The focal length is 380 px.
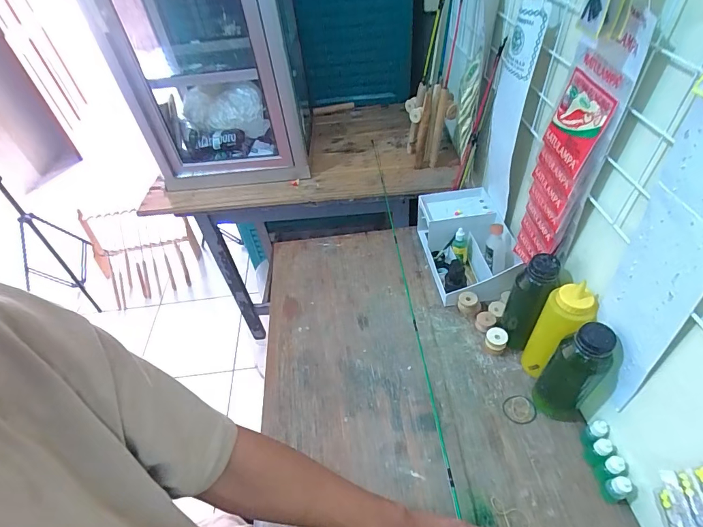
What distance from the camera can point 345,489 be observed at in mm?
404

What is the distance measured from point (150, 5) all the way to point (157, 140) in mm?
300

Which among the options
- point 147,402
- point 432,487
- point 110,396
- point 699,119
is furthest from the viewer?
point 432,487

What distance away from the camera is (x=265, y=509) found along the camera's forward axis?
0.370m

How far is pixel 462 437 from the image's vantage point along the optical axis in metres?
0.574

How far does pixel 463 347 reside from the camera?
0.679m

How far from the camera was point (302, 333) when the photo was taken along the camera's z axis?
0.727 m

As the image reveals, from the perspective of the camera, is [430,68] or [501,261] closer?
[501,261]

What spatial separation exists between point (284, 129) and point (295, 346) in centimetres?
53.7

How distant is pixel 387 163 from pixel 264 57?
0.366 m

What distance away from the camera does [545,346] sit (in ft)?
1.881

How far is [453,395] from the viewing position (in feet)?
2.033

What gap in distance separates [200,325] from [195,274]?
0.242 m

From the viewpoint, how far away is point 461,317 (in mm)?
720

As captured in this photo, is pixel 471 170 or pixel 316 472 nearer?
pixel 316 472

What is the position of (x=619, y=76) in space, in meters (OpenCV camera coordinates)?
(0.284, -0.198, 0.405)

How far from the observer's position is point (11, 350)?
0.187 metres

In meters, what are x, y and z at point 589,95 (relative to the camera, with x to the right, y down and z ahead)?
(0.284, -0.201, 0.457)

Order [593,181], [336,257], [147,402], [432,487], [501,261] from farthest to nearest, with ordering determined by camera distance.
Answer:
1. [336,257]
2. [501,261]
3. [432,487]
4. [593,181]
5. [147,402]

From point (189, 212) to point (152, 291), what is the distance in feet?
3.494

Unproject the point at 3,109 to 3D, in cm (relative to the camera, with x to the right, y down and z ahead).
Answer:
(-191.6, -84.6, 211.0)

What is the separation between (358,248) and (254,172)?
0.304 metres

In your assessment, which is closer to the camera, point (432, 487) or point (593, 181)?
point (593, 181)
